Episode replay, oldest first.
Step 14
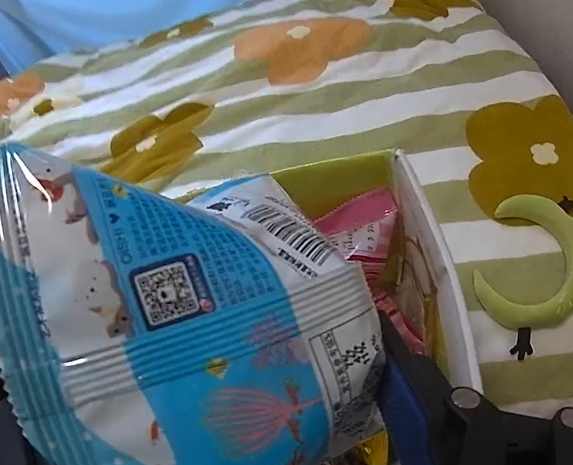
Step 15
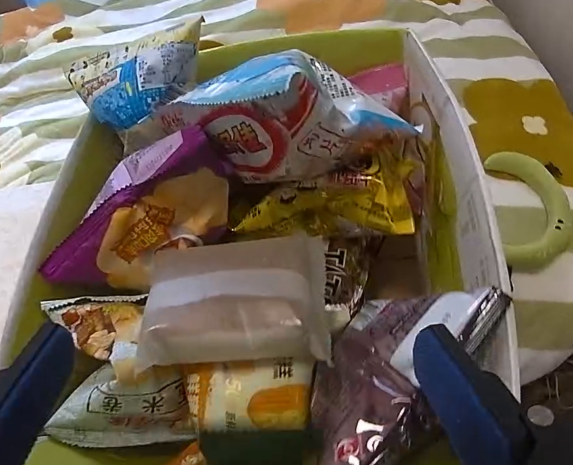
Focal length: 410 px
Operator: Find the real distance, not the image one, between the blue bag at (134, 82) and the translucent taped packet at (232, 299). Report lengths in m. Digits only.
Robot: 0.161
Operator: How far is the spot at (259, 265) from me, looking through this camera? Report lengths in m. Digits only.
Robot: 0.206
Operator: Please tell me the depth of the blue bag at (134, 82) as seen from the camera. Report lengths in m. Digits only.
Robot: 0.243
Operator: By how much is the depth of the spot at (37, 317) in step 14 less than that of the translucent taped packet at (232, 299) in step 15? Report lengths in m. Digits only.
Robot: 0.128
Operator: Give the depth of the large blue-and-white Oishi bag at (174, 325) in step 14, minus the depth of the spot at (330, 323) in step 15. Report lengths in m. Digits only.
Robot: -0.128
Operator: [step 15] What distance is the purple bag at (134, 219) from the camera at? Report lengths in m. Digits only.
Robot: 0.221
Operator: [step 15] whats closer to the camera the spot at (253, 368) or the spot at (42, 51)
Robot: spot at (253, 368)
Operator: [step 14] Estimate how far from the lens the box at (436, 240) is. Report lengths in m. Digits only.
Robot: 0.200
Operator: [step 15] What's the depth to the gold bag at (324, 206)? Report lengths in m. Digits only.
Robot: 0.242
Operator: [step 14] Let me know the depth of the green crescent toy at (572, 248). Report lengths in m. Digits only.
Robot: 0.440
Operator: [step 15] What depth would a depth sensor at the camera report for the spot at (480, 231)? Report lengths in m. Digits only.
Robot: 0.180
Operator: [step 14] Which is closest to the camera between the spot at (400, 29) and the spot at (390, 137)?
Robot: spot at (390, 137)
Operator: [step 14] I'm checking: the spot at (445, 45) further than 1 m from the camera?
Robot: no
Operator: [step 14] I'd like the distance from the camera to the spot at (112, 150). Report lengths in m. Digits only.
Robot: 0.807
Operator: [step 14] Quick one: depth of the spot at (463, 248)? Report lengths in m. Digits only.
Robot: 0.512
